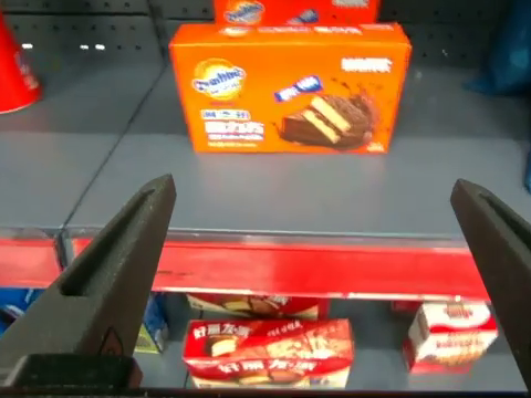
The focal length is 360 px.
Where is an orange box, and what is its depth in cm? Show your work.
Position in the image: (290, 88)
Edges: (179, 88), (402, 88)
Span in pixels = 402 - 179 = 223 px
Actual span ≈ 17.9 cm
Distance = focal length × actual span / span in pixels = 360 × 17.9 / 223 = 28.9 cm
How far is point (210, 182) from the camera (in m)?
0.310
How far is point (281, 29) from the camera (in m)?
0.282
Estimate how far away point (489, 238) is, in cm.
9.9
